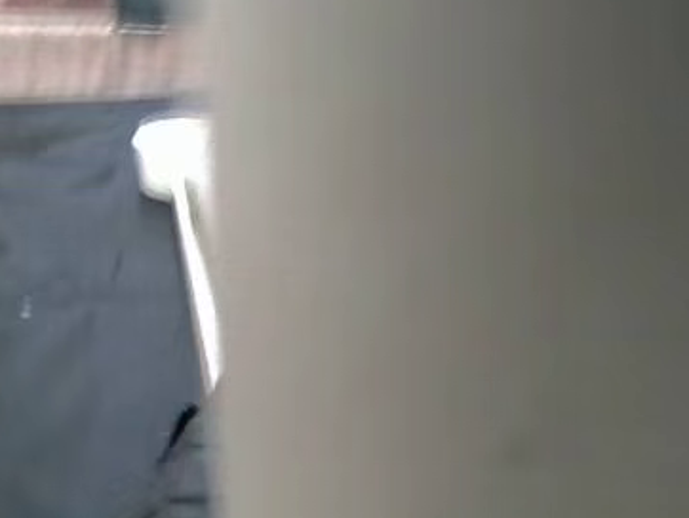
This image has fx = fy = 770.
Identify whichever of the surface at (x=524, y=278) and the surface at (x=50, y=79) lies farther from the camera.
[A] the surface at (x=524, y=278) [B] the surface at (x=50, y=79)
[B]
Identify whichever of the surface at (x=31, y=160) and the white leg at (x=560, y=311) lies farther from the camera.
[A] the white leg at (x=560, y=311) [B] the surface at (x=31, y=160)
[B]
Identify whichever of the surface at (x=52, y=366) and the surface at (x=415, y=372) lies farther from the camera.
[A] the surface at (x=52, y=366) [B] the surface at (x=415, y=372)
[A]
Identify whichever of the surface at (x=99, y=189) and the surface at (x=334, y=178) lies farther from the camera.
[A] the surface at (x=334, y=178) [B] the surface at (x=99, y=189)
[B]
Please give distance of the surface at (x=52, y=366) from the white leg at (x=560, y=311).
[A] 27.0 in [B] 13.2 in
[B]
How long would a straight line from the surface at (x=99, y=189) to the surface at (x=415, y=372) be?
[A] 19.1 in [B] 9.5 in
[A]
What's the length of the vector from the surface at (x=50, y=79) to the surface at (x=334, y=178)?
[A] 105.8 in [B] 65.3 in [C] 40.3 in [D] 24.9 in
[C]
